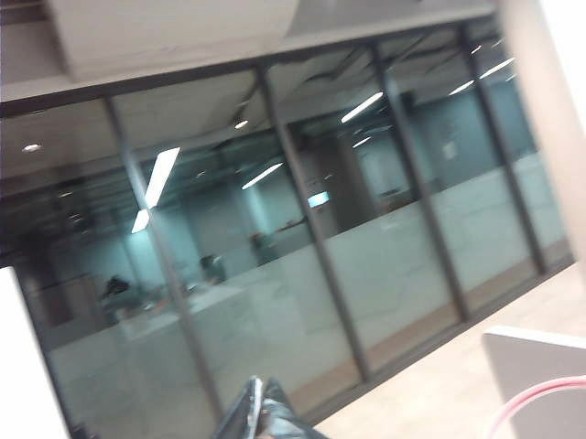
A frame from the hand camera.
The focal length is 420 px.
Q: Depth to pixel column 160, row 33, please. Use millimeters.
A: 2320 millimeters
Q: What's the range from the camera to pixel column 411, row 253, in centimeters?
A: 337.5 centimeters
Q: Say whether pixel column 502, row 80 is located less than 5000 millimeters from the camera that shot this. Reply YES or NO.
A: YES
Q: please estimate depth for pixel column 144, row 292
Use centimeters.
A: 282.5 centimeters
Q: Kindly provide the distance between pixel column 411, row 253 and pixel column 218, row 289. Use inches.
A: 62.1 inches
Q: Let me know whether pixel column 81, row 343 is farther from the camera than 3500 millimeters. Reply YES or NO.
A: NO
